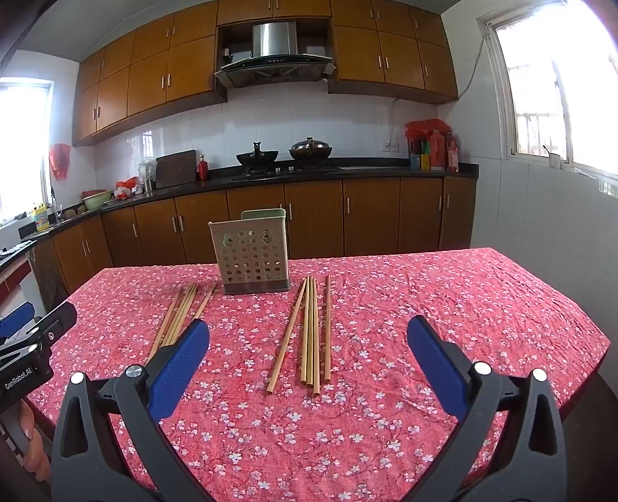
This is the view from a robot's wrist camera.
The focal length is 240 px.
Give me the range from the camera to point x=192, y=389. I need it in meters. Roughly 0.217 m.
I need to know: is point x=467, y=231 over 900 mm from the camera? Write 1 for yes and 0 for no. 1
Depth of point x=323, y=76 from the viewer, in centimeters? Roughly 156.4 cm.
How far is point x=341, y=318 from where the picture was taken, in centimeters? Roughly 34.2 cm.
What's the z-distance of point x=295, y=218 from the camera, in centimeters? Roughly 150.4 cm.
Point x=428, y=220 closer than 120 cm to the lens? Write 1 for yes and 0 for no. 0
